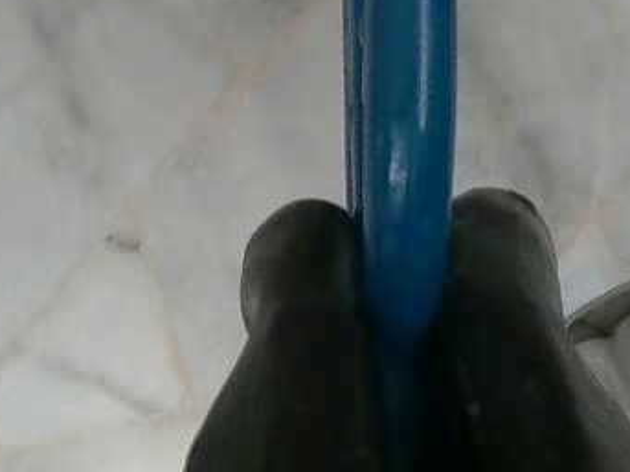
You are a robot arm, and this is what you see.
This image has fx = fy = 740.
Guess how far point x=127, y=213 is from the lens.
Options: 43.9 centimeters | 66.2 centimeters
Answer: 66.2 centimeters
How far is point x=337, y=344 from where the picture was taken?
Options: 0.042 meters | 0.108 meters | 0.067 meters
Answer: 0.067 meters
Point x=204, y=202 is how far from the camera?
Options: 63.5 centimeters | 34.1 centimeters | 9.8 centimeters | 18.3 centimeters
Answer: 63.5 centimeters
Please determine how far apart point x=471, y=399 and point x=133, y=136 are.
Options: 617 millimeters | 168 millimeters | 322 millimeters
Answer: 617 millimeters
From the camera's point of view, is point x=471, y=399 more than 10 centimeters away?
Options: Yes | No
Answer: No
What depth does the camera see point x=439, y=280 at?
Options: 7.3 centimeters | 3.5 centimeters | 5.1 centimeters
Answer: 7.3 centimeters
